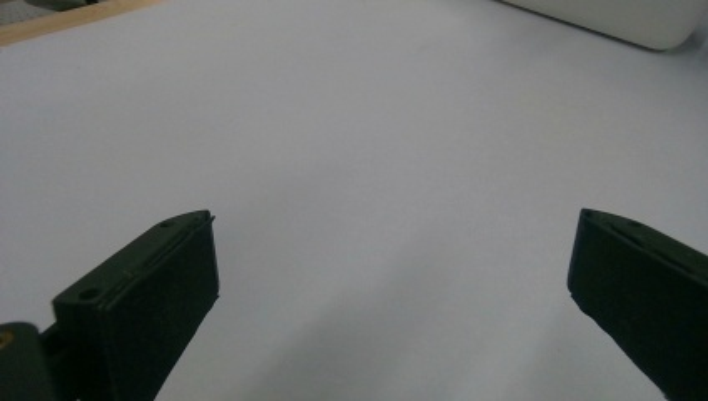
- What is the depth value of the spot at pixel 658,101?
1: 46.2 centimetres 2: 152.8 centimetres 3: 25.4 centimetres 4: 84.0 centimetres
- 3
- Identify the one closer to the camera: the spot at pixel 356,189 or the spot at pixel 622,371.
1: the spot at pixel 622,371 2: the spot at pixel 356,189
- 1
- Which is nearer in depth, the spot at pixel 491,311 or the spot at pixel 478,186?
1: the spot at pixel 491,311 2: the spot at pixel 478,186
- 1
